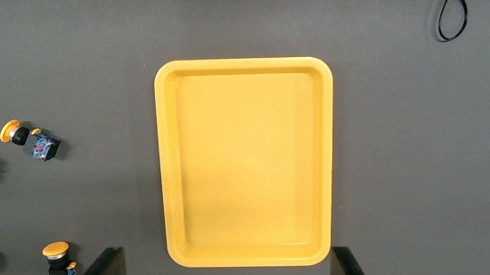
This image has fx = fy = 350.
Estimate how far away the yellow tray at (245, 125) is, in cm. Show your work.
True size ≈ 33.2 cm
Opposite edges: (243, 59), (246, 265)
Apparent size = √((246 − 243)² + (265 − 59)²) = 206 px
Distance from the camera = focal length × true size / apparent size = 350 × 33.2 / 206 = 56.4 cm
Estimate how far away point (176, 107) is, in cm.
55.5
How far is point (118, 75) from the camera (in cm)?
55.5
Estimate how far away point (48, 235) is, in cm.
61.0
